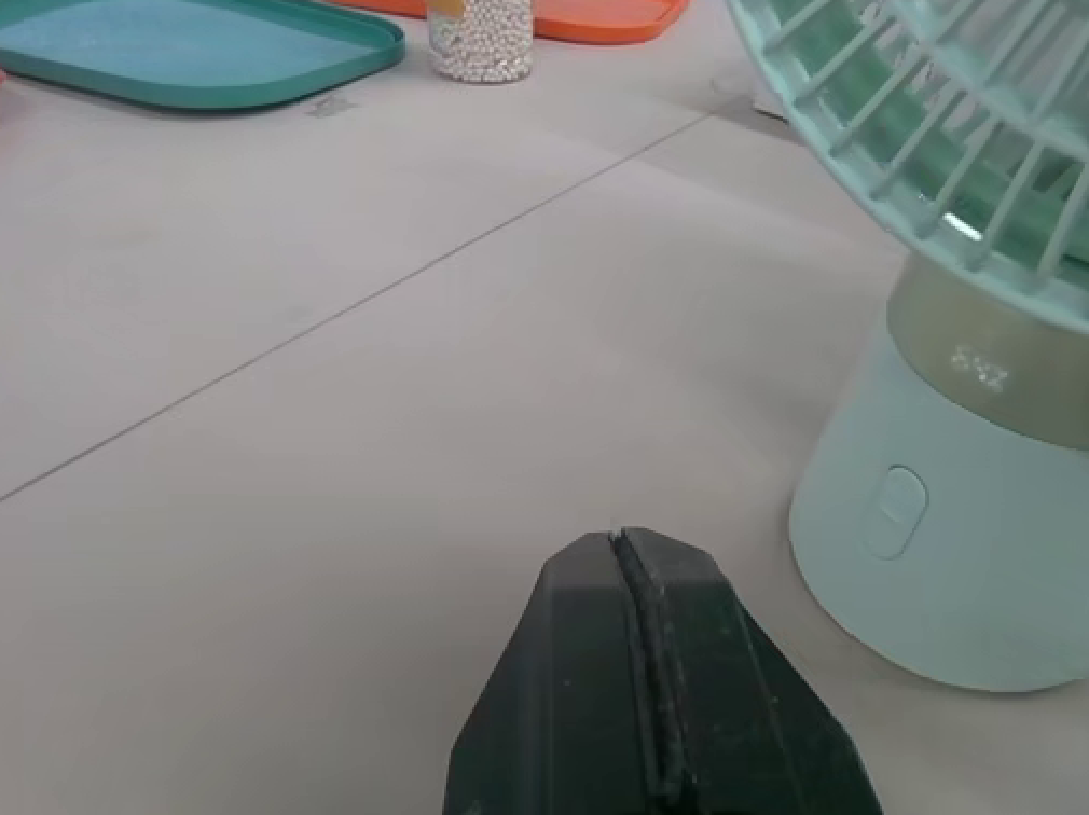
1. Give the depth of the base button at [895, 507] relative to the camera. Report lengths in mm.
172 mm
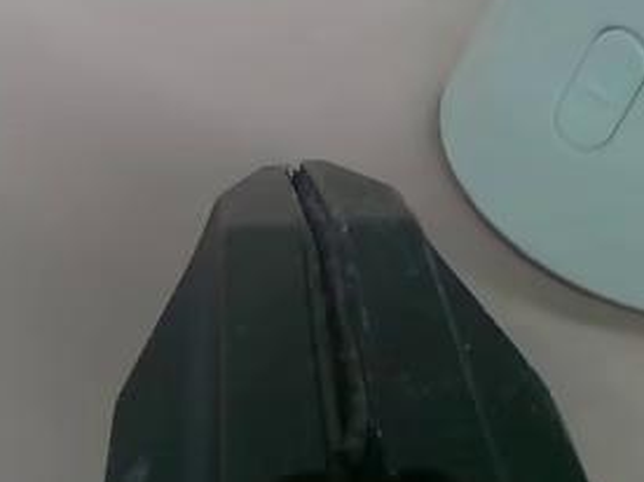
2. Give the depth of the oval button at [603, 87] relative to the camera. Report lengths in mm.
152 mm
